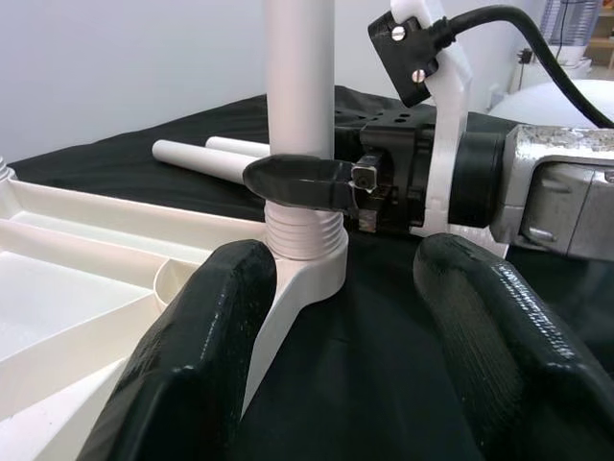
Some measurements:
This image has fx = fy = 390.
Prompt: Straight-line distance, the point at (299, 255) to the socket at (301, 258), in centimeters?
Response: 0.2 centimeters.

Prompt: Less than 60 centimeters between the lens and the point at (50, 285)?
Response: Yes.

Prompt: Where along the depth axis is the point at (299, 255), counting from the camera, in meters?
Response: 0.220 meters.

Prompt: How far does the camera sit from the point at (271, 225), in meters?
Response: 0.219 meters.

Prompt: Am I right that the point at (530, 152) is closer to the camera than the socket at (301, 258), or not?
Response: Yes.

